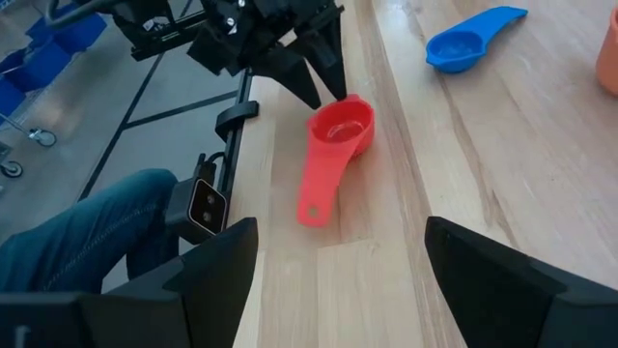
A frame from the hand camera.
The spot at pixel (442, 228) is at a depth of 9.5 cm.
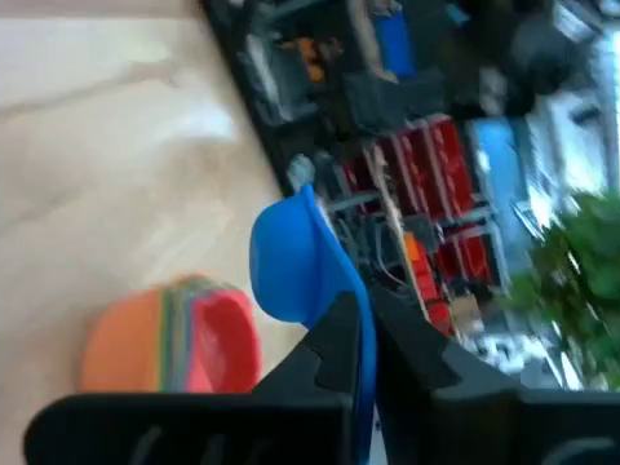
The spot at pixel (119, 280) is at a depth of 24.1 cm.
